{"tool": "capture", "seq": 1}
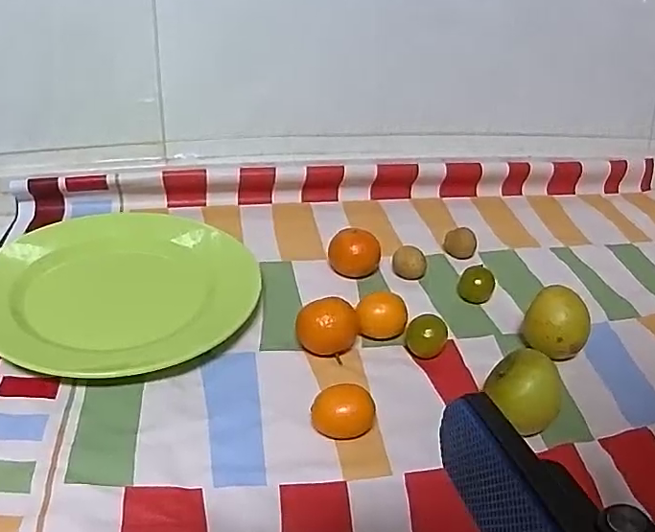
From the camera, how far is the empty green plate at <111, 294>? Roughly 0.418m.
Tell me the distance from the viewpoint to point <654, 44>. The camera is 0.594m from point <654, 44>.
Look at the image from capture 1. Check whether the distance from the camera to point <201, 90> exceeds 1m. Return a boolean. False
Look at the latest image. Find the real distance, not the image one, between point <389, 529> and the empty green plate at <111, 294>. Approximately 0.266m.
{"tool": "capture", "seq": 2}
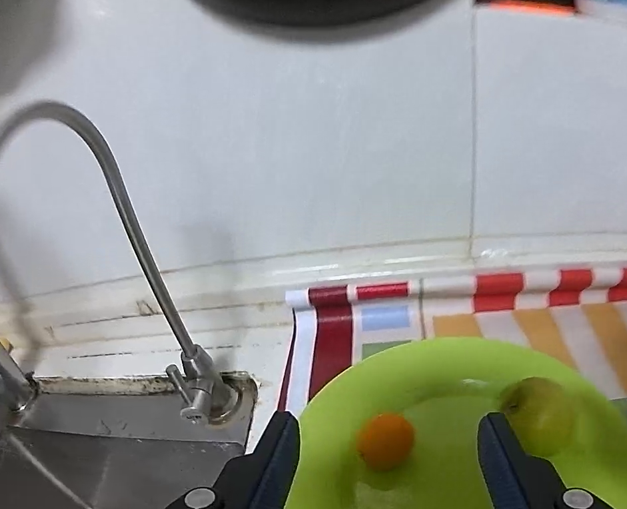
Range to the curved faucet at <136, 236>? It's about 0.233m away.
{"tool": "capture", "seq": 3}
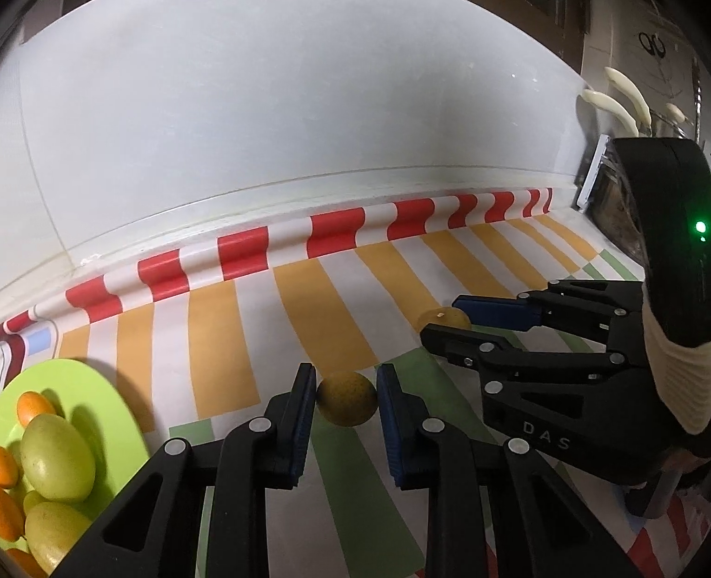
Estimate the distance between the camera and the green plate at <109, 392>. Around 0.109m.
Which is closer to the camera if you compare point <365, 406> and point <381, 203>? Point <365, 406> sits closer.
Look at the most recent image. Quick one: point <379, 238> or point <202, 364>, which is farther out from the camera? Point <379, 238> is farther.
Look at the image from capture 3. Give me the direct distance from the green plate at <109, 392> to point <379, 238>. Around 0.238m, point to point.
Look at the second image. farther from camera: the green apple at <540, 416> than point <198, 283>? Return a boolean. False
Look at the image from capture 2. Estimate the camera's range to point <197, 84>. I'd say 0.275m.
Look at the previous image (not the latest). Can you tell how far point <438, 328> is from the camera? 0.320m, roughly.
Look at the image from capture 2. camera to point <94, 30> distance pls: Point <94, 30> sits about 0.252m away.
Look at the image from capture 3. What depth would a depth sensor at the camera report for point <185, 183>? Depth: 0.168m.
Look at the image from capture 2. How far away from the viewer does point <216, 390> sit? It's 0.304m away.
